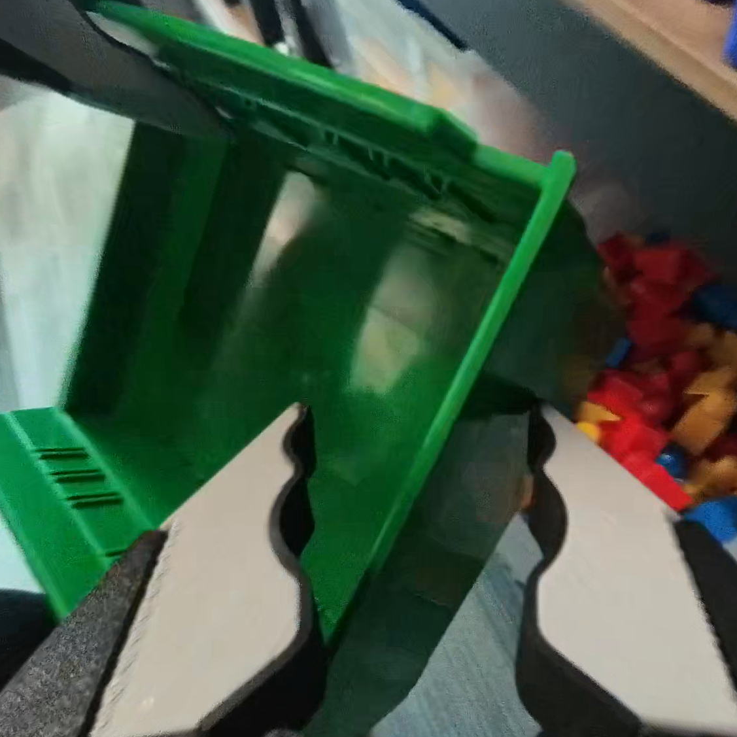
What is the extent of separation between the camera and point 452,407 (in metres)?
0.11

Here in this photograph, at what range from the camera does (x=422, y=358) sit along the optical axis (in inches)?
8.40

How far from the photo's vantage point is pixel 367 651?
0.436ft

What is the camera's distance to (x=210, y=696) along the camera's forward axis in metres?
0.06

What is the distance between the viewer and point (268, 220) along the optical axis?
11.17 inches

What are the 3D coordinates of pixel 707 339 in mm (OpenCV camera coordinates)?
(351, -26, 519)

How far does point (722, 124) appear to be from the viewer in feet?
0.62

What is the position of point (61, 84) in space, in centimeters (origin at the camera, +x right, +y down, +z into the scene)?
(-10.9, -9.8, 22.6)

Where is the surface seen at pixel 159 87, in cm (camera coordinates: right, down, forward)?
(-7.9, -10.5, 23.8)

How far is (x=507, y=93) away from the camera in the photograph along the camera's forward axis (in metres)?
0.45

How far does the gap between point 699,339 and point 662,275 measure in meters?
0.08

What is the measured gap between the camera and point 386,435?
217 mm

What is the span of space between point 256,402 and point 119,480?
0.08 metres

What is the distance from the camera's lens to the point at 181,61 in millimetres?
230
